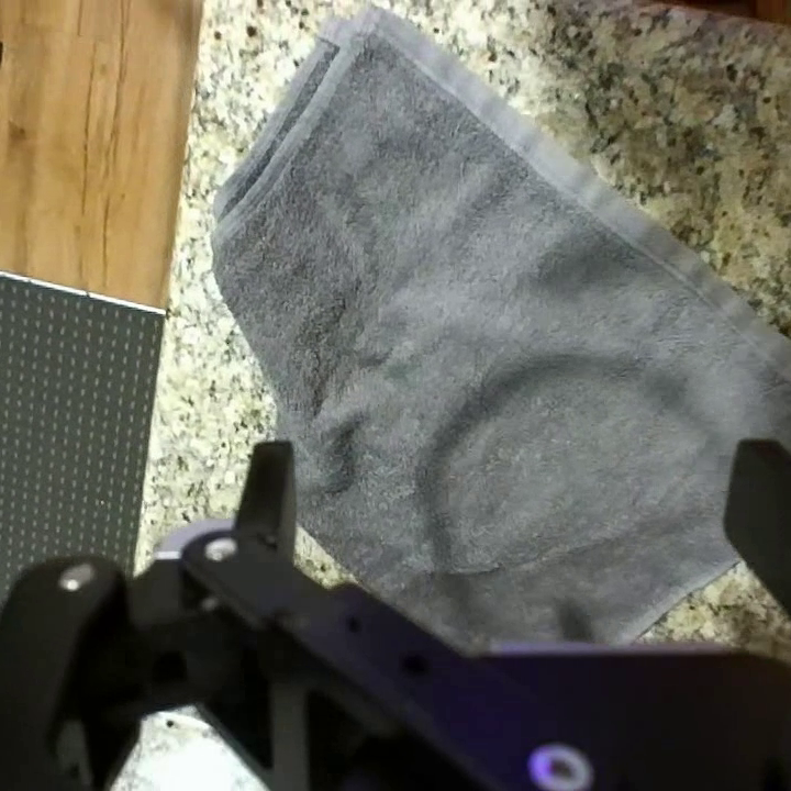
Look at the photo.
With the gripper opened to 70 cm, will the gray towel at pixel (525,371) fit between the fingers? Return a boolean. true
